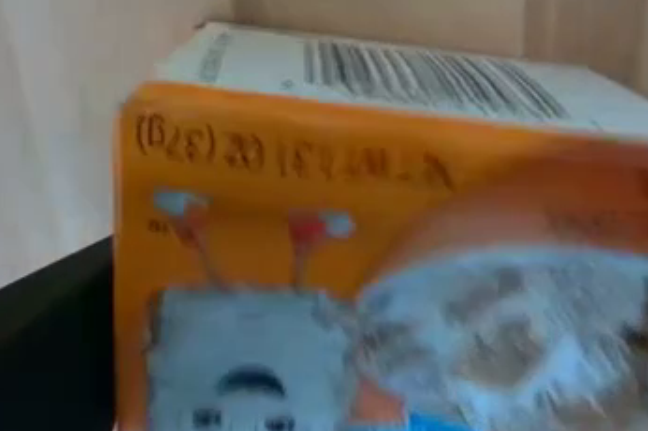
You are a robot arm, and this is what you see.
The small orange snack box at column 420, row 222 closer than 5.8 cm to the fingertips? Yes.
